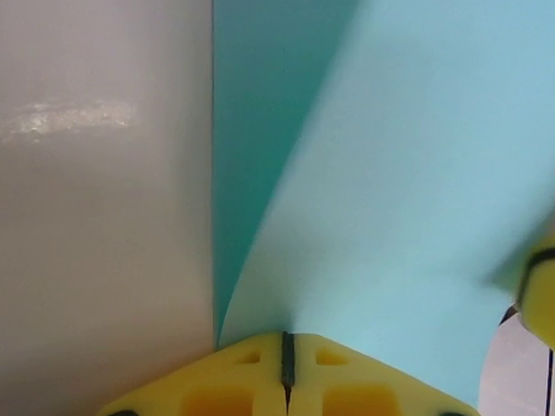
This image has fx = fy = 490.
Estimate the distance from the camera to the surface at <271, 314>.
About 95mm

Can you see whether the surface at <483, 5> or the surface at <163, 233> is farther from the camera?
The surface at <483, 5>

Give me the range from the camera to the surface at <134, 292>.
About 76mm

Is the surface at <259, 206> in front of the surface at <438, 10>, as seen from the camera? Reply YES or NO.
YES

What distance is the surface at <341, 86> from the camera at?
About 95mm

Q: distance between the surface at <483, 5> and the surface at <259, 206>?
About 84mm

